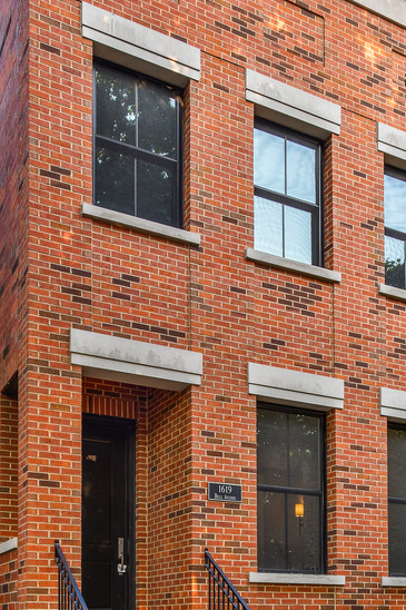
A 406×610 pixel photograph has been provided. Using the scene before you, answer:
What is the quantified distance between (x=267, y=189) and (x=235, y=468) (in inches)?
131

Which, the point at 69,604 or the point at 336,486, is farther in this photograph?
the point at 336,486

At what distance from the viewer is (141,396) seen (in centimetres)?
1068

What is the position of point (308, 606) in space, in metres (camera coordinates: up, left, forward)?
(-3.24, -1.14, 10.10)

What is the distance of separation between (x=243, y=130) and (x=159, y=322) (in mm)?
2539

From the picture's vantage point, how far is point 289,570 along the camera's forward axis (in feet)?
34.0

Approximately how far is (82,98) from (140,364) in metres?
2.72

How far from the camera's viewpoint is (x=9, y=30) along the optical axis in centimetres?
1056

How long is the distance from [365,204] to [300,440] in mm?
3053

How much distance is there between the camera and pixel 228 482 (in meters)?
9.79

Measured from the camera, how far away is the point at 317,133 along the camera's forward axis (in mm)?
11603

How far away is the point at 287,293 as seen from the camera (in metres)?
10.8

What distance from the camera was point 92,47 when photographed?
387 inches

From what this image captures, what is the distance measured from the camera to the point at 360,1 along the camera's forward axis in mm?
12151

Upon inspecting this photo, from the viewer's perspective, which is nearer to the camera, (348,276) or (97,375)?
(97,375)

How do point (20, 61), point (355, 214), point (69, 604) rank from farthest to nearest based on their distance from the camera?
point (355, 214)
point (20, 61)
point (69, 604)

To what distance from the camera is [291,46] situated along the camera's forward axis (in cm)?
1148

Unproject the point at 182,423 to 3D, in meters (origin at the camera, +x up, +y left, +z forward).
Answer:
(-1.24, 0.21, 9.88)

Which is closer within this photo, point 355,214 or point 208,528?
point 208,528

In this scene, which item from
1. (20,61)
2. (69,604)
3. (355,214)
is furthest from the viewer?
(355,214)

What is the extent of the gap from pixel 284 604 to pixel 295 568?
1.98ft

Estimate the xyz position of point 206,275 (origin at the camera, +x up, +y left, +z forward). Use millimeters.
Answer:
(313, -38, 10170)

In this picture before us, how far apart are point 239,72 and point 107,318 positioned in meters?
3.45
